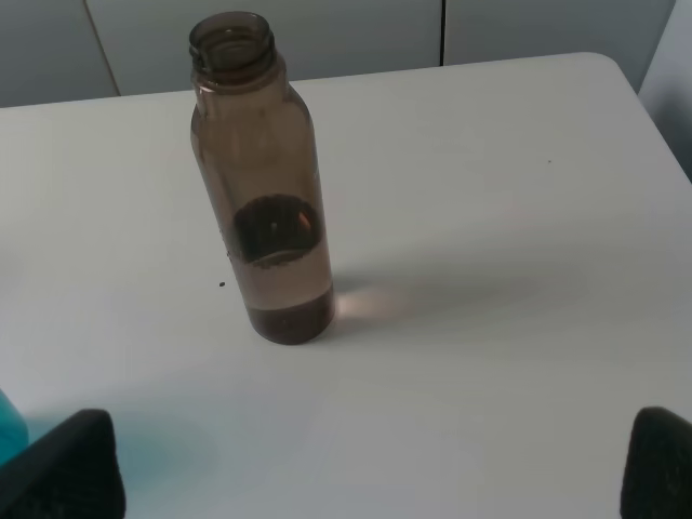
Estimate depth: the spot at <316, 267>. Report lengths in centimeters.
39.4 centimeters or so.

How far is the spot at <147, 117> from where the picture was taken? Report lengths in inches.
About 24.0 inches from the camera.

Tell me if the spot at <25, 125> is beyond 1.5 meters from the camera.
No

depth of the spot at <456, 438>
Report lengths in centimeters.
39.4 centimeters.

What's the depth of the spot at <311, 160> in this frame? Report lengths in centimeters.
Estimated at 33.7 centimeters.

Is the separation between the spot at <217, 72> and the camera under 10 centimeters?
No

